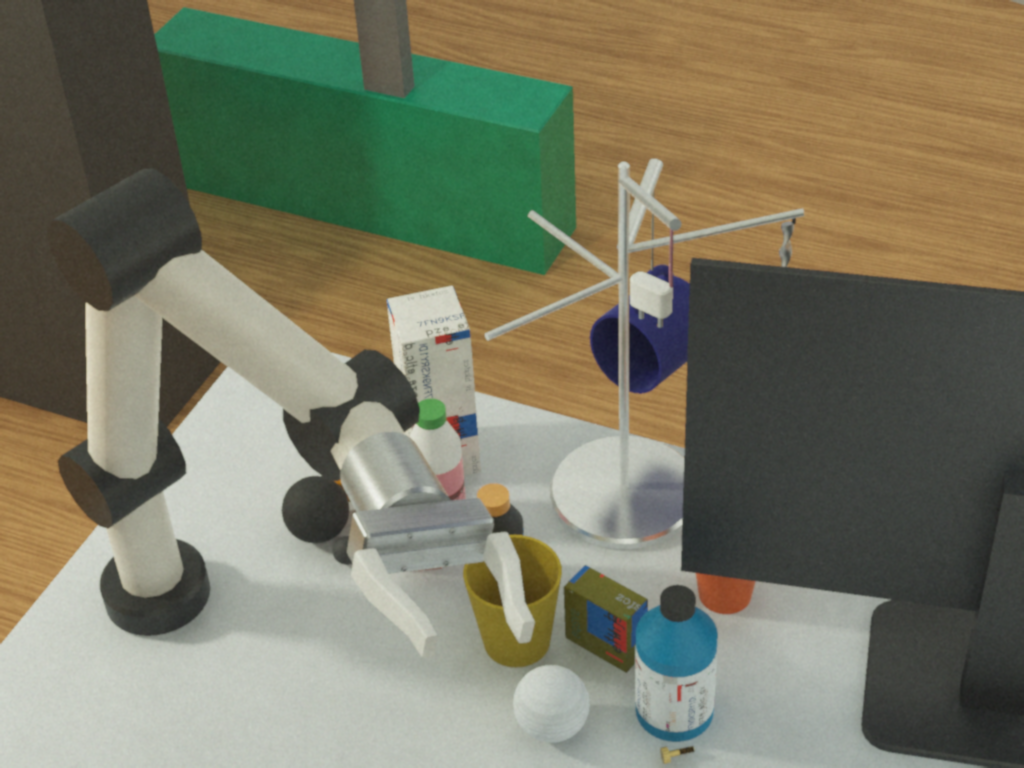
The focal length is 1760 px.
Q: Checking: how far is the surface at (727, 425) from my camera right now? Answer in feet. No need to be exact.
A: 5 feet
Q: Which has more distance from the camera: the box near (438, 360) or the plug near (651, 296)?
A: the box
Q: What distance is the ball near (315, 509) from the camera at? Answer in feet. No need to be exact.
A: 6 feet
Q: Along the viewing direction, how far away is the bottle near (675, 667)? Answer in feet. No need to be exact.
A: 5 feet
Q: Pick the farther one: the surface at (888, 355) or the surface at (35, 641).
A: the surface at (35, 641)
